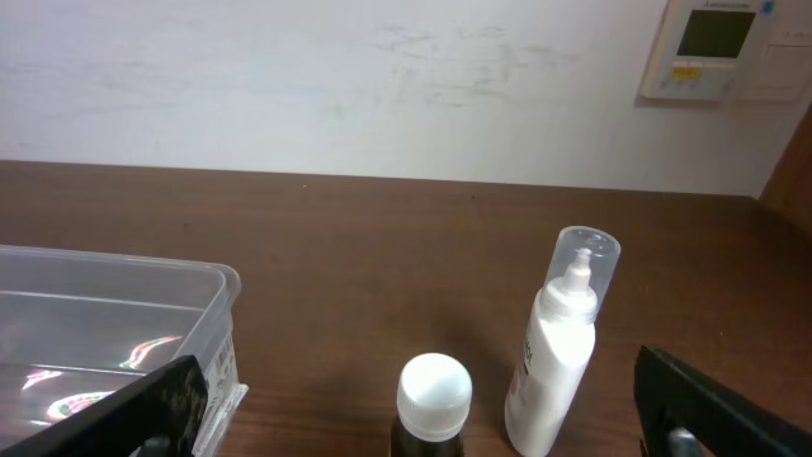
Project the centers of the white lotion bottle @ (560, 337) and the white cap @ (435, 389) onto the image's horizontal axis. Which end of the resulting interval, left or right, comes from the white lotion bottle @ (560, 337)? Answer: right
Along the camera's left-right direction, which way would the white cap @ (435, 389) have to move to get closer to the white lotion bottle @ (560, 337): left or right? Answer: right
